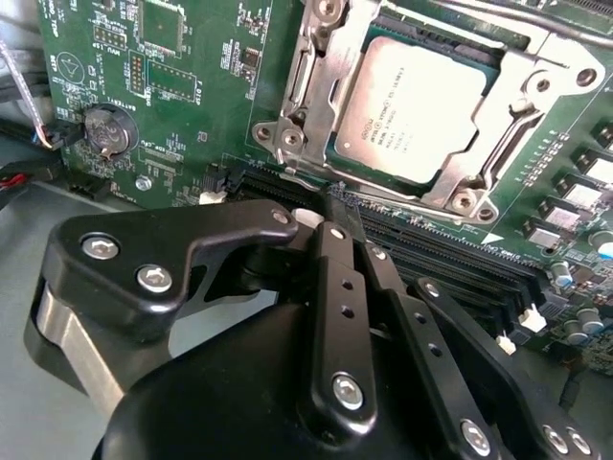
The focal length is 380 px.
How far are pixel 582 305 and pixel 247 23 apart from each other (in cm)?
18.1

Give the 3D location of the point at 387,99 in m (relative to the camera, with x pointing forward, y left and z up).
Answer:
(0.125, -0.027, 0.043)

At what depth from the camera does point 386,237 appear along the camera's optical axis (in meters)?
0.17

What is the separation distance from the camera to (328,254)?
10.6 cm

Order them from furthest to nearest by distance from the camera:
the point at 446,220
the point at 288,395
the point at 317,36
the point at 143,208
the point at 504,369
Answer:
1. the point at 143,208
2. the point at 446,220
3. the point at 317,36
4. the point at 504,369
5. the point at 288,395

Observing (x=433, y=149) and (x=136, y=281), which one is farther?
(x=433, y=149)

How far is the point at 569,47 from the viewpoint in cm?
11.1

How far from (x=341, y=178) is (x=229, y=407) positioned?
10.9 cm

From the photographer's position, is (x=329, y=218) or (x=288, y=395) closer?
(x=288, y=395)

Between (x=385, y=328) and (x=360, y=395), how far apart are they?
0.04 metres

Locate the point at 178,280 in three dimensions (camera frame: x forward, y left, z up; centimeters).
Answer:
(7.4, 2.5, -1.0)

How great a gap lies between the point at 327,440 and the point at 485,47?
0.12 meters

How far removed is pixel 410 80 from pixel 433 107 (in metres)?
0.01

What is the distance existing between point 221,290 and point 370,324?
0.04 m

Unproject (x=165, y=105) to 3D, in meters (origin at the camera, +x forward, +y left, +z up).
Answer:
(0.155, 0.058, 0.050)

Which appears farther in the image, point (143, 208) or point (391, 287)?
point (143, 208)

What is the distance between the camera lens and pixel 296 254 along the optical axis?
0.11 meters

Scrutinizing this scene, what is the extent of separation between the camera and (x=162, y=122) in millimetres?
160

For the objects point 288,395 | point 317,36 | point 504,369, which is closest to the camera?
point 288,395

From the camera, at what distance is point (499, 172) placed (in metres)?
0.13

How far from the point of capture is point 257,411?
6.1 cm

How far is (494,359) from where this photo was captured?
0.10 metres

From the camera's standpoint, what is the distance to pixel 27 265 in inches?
6.10
